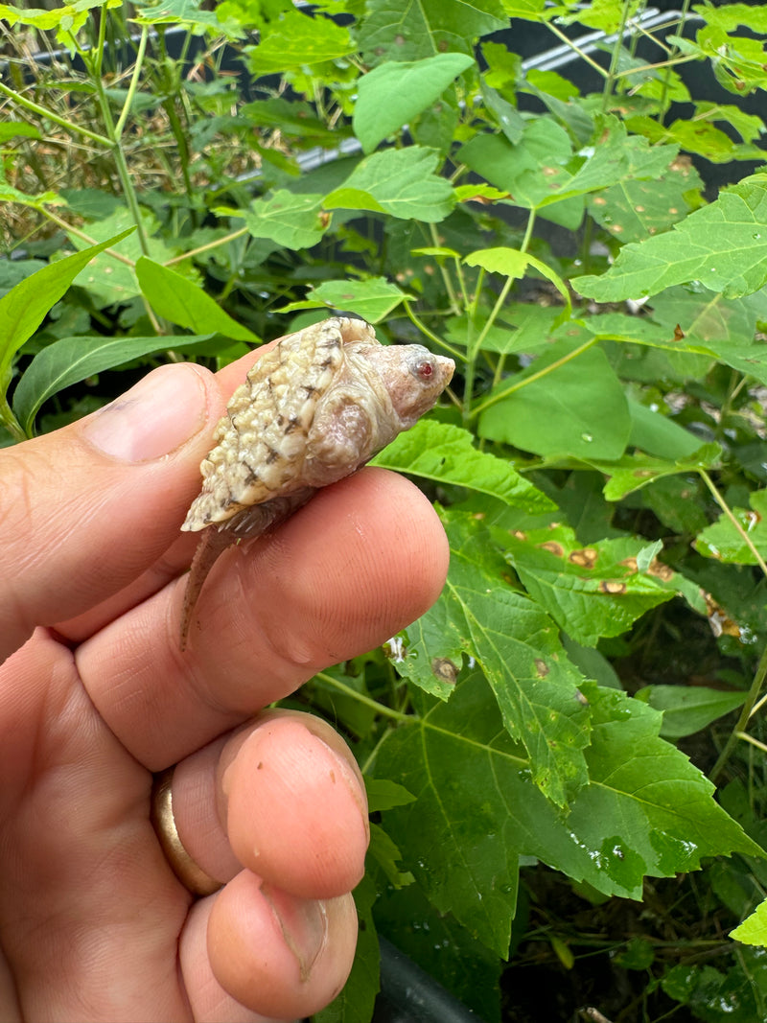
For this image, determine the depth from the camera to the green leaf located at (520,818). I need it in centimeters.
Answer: 20.2 cm.
